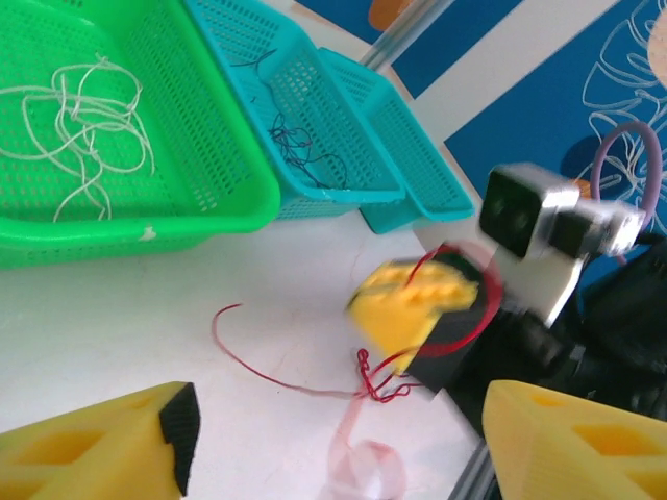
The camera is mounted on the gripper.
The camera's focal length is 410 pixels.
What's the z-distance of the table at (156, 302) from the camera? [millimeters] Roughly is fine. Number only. 346
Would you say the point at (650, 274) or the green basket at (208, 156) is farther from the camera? green basket at (208, 156)
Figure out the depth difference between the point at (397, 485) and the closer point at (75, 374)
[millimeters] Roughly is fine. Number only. 144
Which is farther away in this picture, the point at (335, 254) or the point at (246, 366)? point at (335, 254)
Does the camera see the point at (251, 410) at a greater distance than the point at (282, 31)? no
